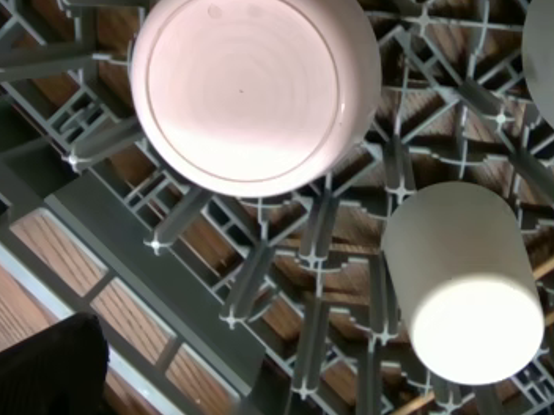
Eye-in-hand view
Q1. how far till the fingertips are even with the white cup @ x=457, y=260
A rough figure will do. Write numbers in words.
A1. Ten centimetres.

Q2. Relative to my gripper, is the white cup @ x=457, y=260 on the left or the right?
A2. Right.

